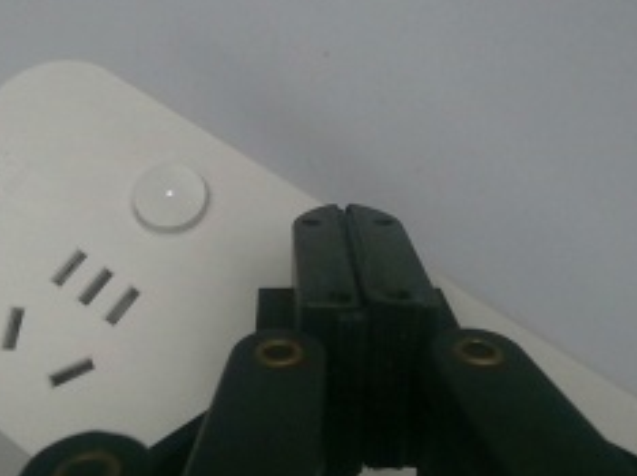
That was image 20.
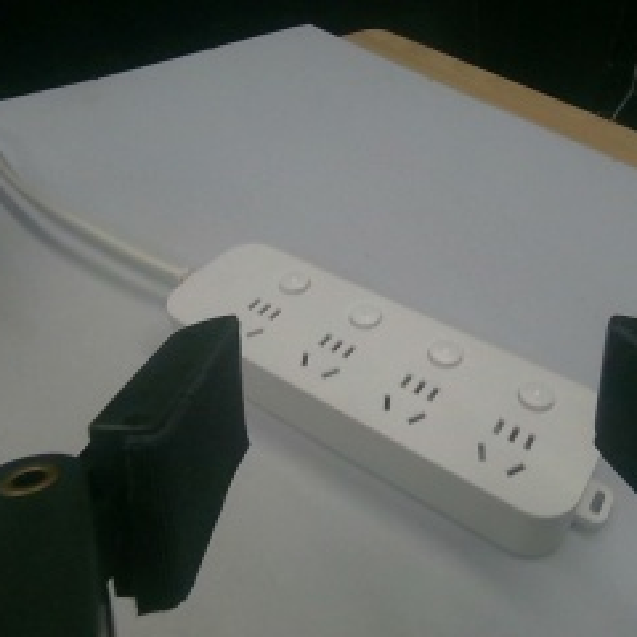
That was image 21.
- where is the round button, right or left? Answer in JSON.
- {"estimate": "right"}
